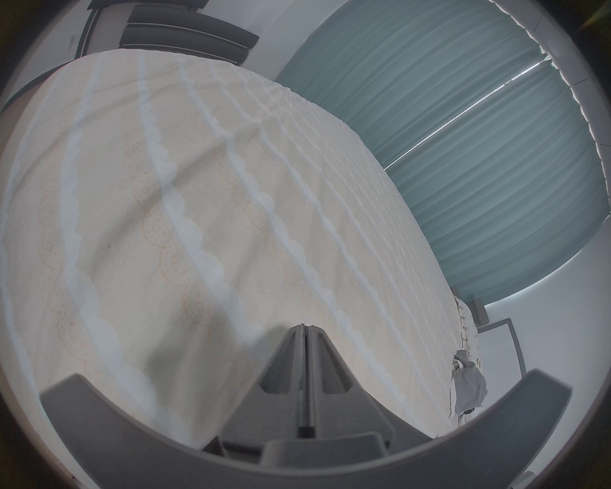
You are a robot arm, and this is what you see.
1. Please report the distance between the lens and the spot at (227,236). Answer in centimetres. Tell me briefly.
Relative to the camera, the spot at (227,236) sits at a depth of 11.9 cm.
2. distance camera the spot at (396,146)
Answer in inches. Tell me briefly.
From the viewpoint of this photo, the spot at (396,146) is 46.1 in away.
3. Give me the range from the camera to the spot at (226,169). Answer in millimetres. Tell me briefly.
Seen from the camera, the spot at (226,169) lies at a depth of 143 mm.
